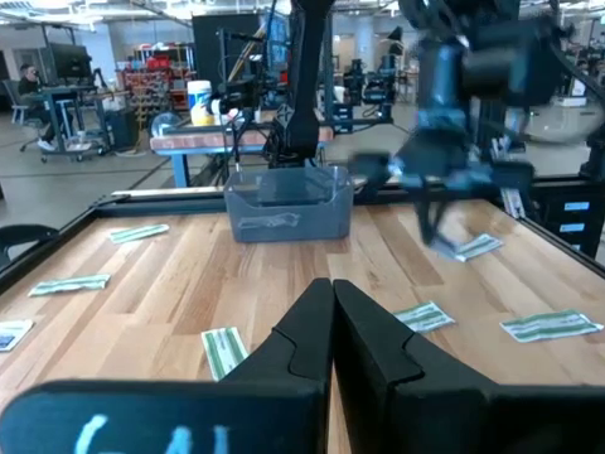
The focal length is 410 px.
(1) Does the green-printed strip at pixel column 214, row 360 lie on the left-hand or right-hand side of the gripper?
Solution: Left
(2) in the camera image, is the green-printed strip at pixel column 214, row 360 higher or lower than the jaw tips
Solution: Lower
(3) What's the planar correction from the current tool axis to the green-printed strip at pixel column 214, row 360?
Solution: 3.5 in to the left and 7.3 in down
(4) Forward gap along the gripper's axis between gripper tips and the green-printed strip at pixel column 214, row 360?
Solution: 8.5 in
